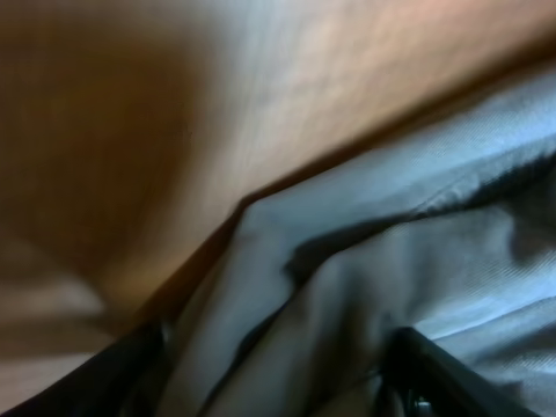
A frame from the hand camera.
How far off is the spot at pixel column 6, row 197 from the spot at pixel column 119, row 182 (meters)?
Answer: 0.021 meters.
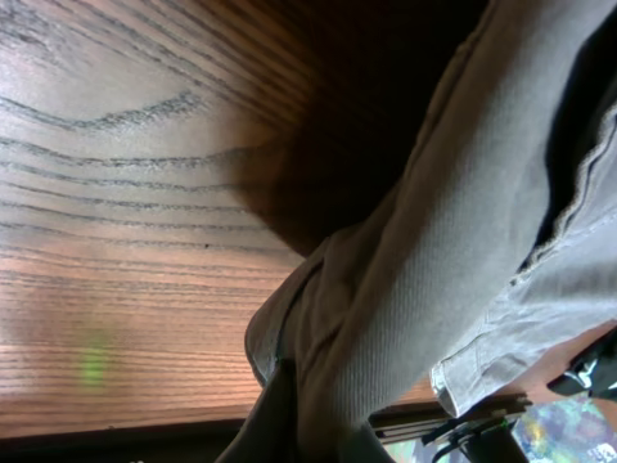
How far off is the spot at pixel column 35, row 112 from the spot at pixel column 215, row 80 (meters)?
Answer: 0.042 meters.
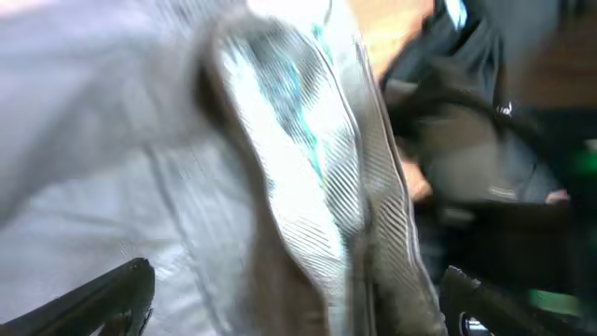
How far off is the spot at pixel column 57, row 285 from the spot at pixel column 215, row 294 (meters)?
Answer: 0.092 meters.
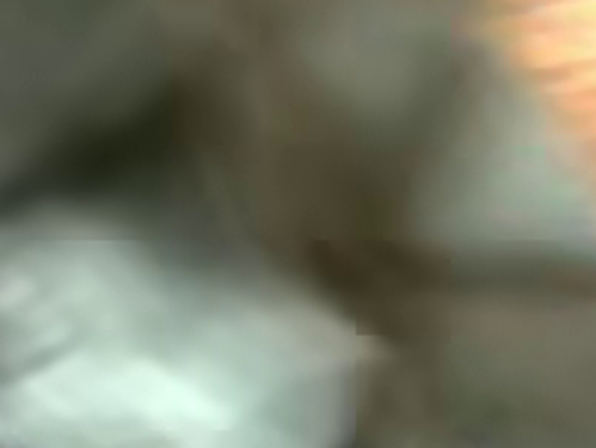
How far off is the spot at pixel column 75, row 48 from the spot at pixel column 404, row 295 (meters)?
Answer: 0.048 meters.
